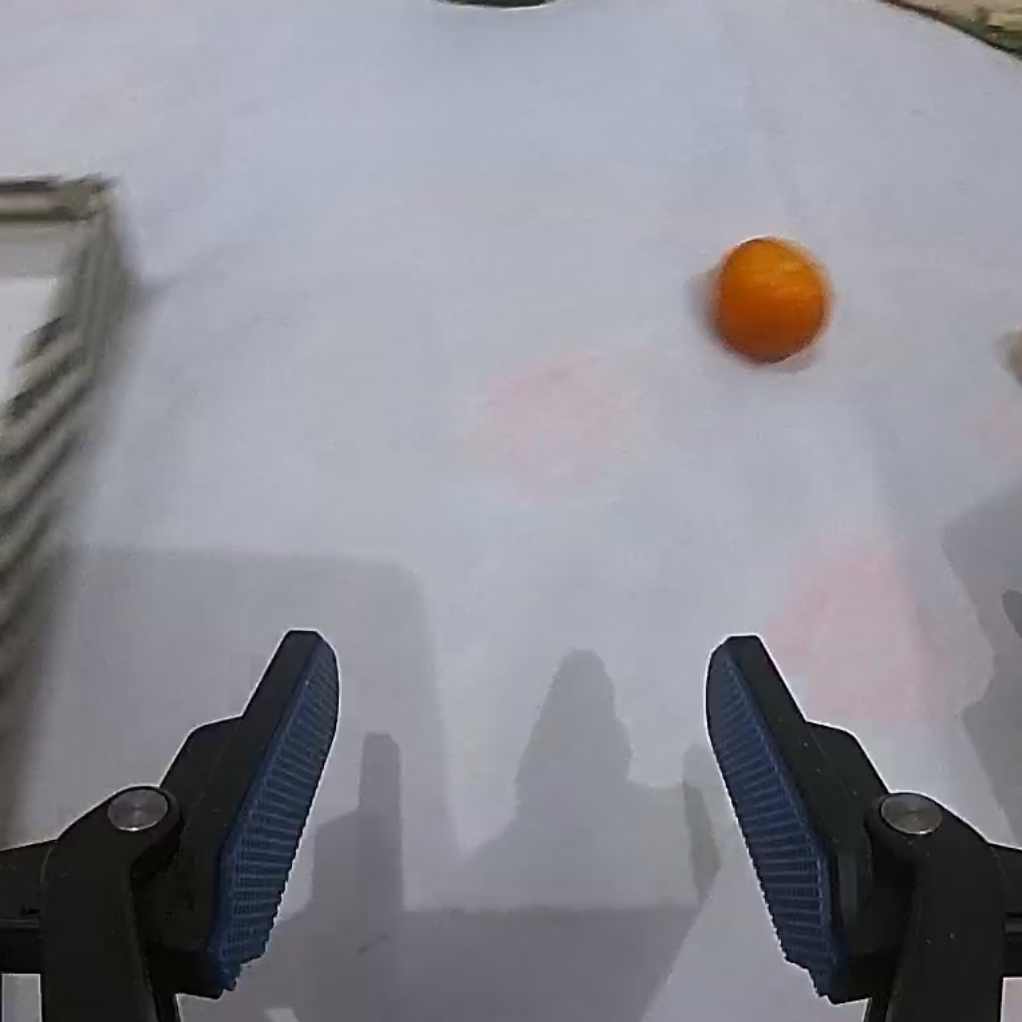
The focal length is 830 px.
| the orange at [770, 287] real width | 1.3 inches. |
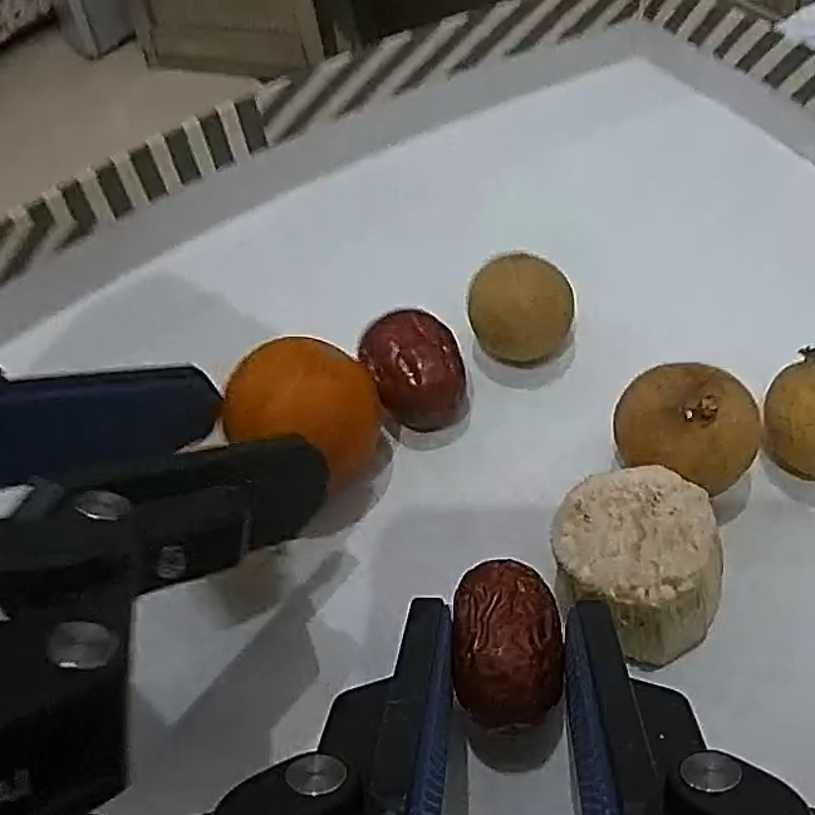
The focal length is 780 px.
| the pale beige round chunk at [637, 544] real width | 1.0 inches. |
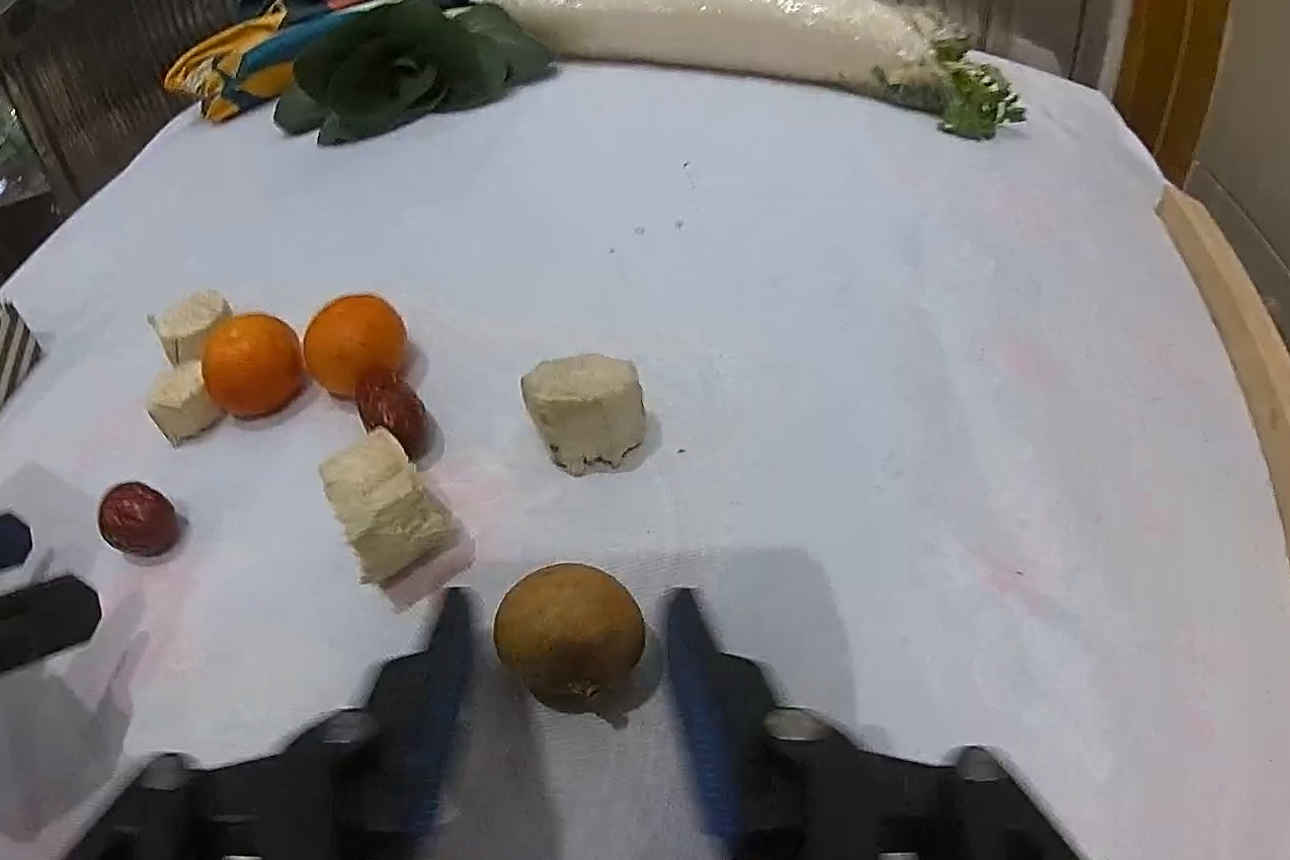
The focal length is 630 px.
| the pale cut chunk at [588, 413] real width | 1.0 inches. |
